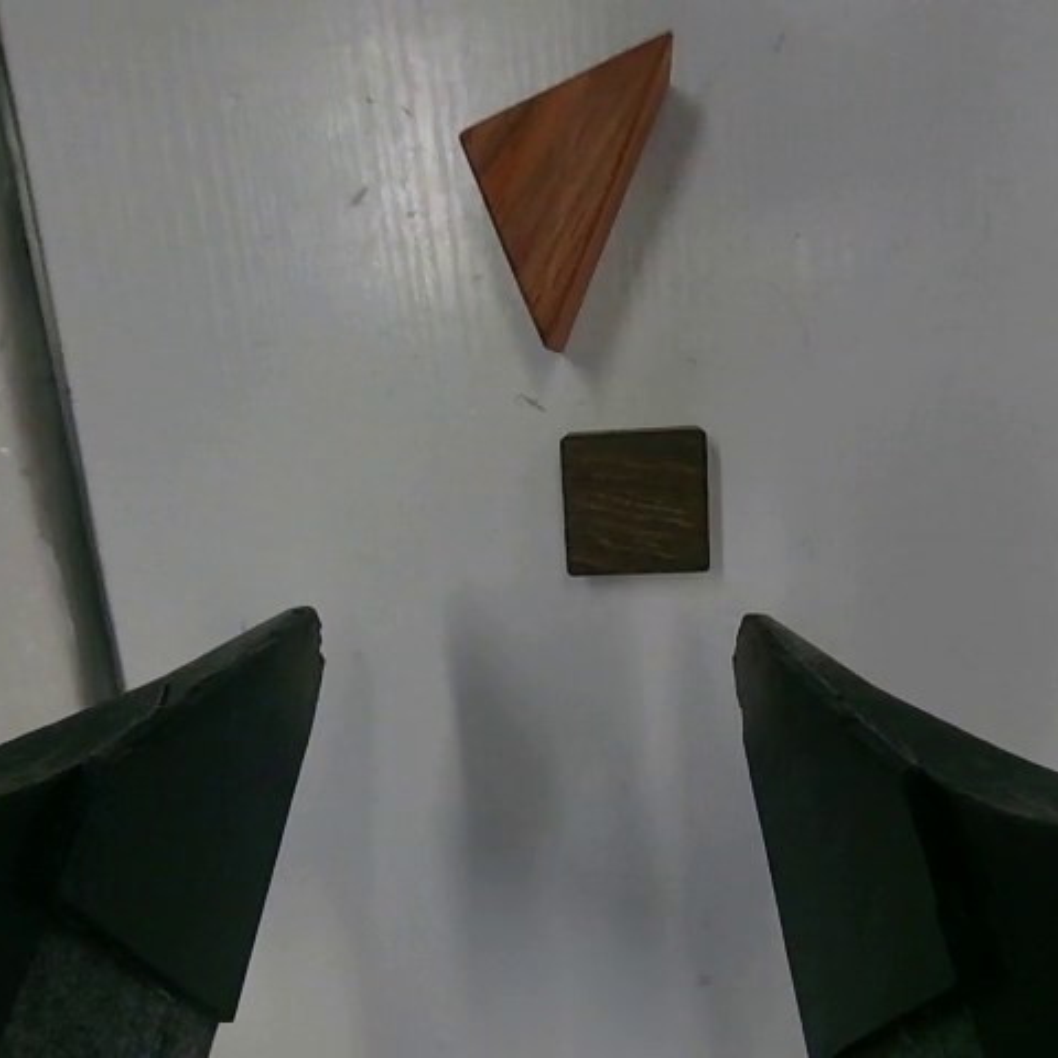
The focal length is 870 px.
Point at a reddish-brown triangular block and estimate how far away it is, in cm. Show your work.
Position in the image: (554, 159)
Endpoints: (464, 133), (622, 196)
Span in the image = √((622 - 464)² + (196 - 133)²) = 170 px
Physical span ≈ 3.1 cm
Distance = focal length × physical span / span in the image = 870 × 3.1 / 170 = 15.9 cm
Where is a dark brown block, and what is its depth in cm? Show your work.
Position in the image: (633, 483)
Endpoints: (564, 504), (708, 499)
Span in the image = √((708 - 564)² + (504 - 499)²) = 144 px
Physical span ≈ 3.0 cm
Distance = focal length × physical span / span in the image = 870 × 3.0 / 144 = 18.1 cm
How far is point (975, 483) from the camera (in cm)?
18.6
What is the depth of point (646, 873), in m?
0.209
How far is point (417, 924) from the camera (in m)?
0.218
